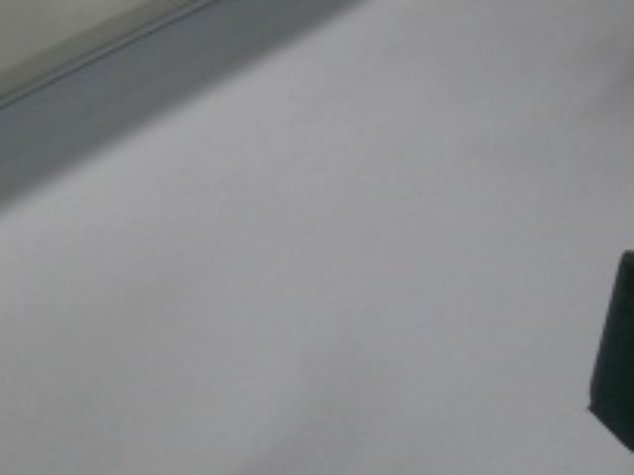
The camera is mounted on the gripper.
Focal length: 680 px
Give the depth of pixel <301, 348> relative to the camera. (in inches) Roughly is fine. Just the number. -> 7
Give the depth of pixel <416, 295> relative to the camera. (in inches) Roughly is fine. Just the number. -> 8
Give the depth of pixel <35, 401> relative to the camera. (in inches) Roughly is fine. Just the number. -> 6
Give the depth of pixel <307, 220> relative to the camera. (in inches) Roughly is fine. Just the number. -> 9
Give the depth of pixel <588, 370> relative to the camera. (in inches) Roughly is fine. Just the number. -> 8
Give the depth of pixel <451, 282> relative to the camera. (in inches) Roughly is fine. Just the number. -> 8
